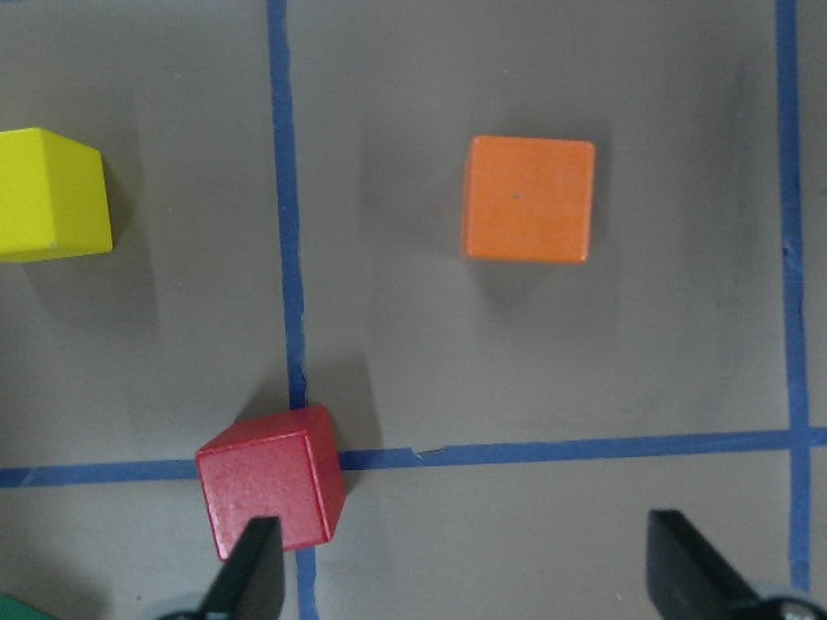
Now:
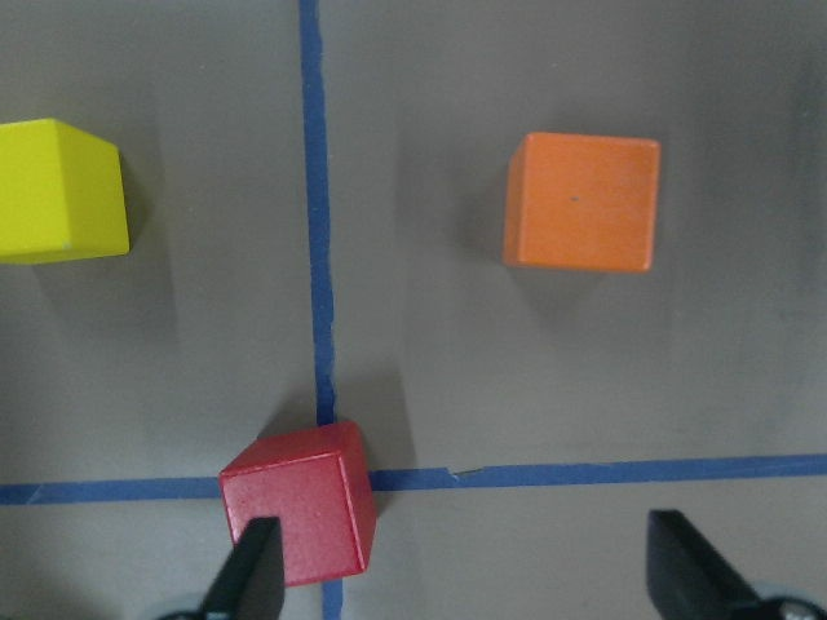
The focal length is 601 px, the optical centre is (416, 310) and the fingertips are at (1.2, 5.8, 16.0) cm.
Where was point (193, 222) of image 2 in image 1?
[171, 221]
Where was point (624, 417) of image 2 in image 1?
[574, 399]
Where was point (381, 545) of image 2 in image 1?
[350, 520]
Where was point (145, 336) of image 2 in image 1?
[128, 328]
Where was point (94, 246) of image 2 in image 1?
[79, 245]
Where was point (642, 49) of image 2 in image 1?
[586, 56]
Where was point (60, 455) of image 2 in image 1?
[51, 440]
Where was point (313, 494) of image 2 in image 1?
[281, 470]
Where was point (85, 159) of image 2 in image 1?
[70, 164]
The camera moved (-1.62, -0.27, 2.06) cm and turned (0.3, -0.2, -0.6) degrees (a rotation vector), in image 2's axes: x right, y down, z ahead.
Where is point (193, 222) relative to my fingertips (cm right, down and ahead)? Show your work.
In image 1: (171, 221)
Lens distortion: small
Without the rotation = (171, 221) rotated by (-0.3, 0.2, 0.6) degrees = (175, 222)
Disparity in x = 175 − 193 = -18 px
Pixels from centre = 175 − 416 = -241 px
Depth = (focal length × move right − pixels from centre × move ahead) / disparity = (601 × (-1.62) − (-241) × 2.06) / (-18) = (-973.62 − (-496.46)) / (-18) = -477.16 / (-18) = 26.5 cm
Right of the camera = (x − centre x) × depth / focal length = (193 − 416) × 26.5 / 601 = -9.8 cm
Down from the camera = (y − centre y) × depth / focal length = (222 − 310) × 26.5 / 601 = -3.9 cm
Offset = (right, down, depth) − fingertips = (-9.8, -3.9, 26.5) − (1.2, 5.8, 16.0) = (-11.0, -9.7, 10.5) cm
Between the fingers? no
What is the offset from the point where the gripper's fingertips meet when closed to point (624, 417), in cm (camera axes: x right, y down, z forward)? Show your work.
In image 1: (574, 399)
Lens distortion: small
Without the rotation = (574, 399) rotated by (-0.3, 0.2, 0.6) degrees = (575, 404)
Disparity in x = 575 − 624 = -49 px
Pixels from centre = 575 − 416 = 159 px
Depth = (focal length × move right − pixels from centre × move ahead) / disparity = (601 × (-1.62) − 159 × 2.06) / (-49) = (-973.62 − 327.54) / (-49) = -1301.16 / (-49) = 26.6 cm
Right of the camera = (x − centre x) × depth / focal length = (624 − 416) × 26.6 / 601 = 9.2 cm
Down from the camera = (y − centre y) × depth / focal length = (417 − 310) × 26.6 / 601 = 4.7 cm
Offset = (right, down, depth) − fingertips = (9.2, 4.7, 26.6) − (1.2, 5.8, 16.0) = (8.0, -1.1, 10.6) cm
Between the fingers? no
